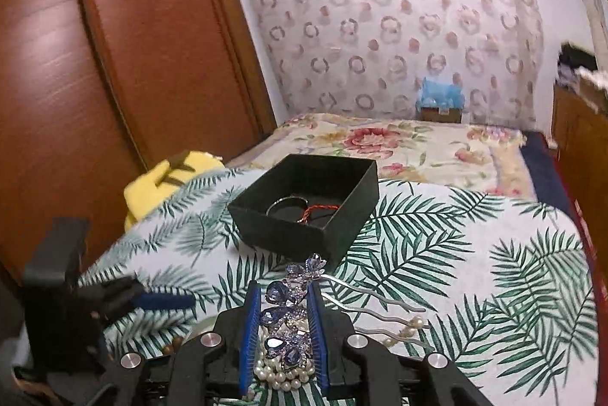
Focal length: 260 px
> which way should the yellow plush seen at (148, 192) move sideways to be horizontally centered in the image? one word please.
right
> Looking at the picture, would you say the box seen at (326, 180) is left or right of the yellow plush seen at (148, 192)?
right
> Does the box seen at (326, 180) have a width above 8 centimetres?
yes
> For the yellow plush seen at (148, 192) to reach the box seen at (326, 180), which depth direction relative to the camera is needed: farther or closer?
closer
